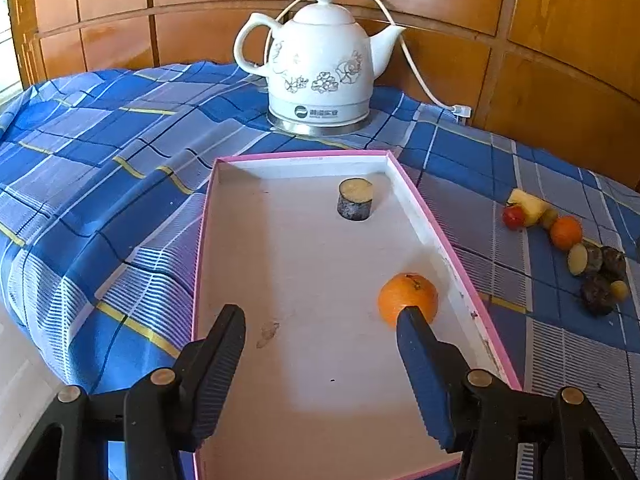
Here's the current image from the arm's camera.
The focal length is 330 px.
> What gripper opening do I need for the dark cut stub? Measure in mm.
30 millimetres
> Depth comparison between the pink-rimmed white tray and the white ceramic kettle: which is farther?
the white ceramic kettle
